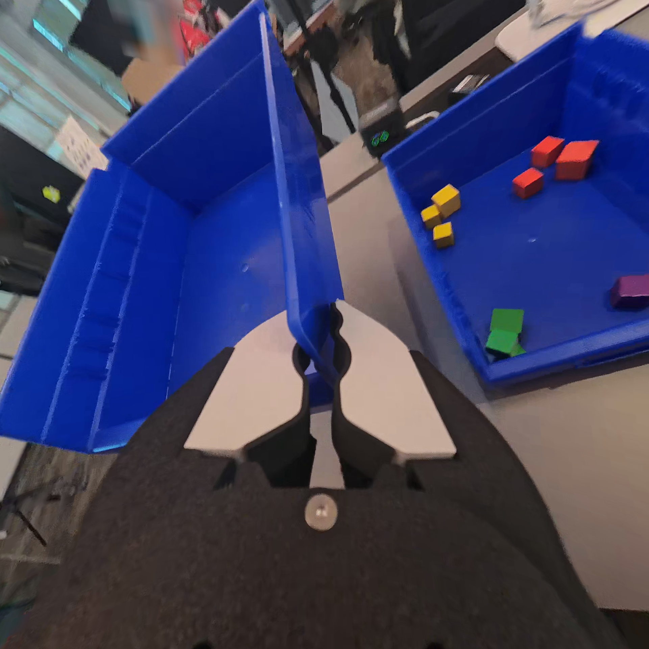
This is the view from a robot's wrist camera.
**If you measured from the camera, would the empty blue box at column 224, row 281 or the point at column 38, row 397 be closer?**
the point at column 38, row 397

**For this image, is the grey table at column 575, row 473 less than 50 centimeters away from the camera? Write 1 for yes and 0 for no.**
1

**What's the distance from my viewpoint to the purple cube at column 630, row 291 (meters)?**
approximately 0.224 meters

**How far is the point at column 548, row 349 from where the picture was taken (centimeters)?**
approximately 21.4 centimeters

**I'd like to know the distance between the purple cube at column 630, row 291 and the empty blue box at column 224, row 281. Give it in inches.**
approximately 13.9 inches

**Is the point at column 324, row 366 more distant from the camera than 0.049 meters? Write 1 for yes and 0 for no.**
1

